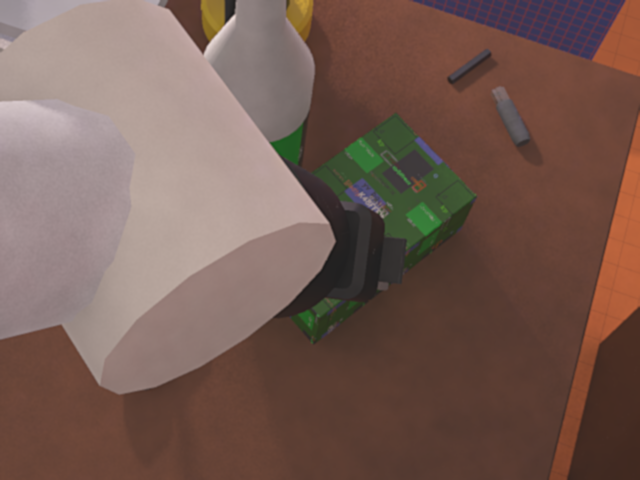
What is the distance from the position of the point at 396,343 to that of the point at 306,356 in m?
0.07

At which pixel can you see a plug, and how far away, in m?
(510, 117), 0.887 m

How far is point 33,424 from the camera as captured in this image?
0.76 metres

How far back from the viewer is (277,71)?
64.8cm

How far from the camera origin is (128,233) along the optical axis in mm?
295

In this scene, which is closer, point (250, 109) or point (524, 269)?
point (250, 109)

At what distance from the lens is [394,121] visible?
81.7 cm

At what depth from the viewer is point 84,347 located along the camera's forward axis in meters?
0.31

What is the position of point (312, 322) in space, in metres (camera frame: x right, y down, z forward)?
(-0.006, 0.062, 0.765)

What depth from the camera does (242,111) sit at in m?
0.34

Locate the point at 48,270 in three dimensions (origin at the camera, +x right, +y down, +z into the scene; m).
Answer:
(-0.074, 0.008, 0.277)

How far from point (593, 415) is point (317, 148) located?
71.3 centimetres

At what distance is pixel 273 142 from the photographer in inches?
27.70

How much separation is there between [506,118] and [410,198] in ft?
0.51

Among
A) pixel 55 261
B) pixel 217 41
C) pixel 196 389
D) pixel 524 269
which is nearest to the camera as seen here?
pixel 55 261

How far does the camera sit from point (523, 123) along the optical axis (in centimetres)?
88.7

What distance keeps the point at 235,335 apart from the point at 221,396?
0.43m

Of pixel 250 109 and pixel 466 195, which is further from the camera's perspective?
pixel 466 195
